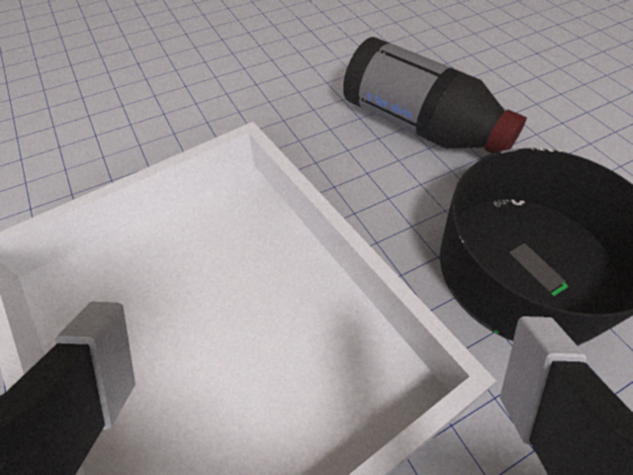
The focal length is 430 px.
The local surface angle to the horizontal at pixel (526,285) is 0°.
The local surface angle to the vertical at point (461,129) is 13°.
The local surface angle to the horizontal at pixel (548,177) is 86°.
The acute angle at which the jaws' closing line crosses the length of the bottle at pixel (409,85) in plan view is 38°.
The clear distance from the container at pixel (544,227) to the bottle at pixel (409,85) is 21mm.
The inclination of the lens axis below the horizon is 54°.
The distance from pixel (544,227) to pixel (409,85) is 128mm.
